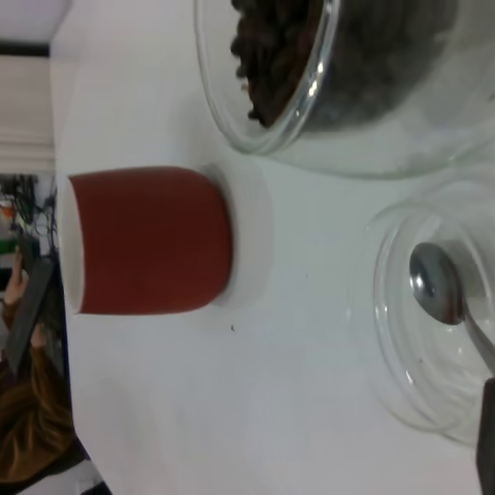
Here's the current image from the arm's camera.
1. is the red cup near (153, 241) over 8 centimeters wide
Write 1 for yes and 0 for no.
1
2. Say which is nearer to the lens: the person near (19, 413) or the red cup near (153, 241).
the red cup
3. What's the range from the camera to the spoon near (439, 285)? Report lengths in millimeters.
about 211 millimeters
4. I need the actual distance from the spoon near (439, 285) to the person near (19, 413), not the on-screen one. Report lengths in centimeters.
about 205.6 centimeters
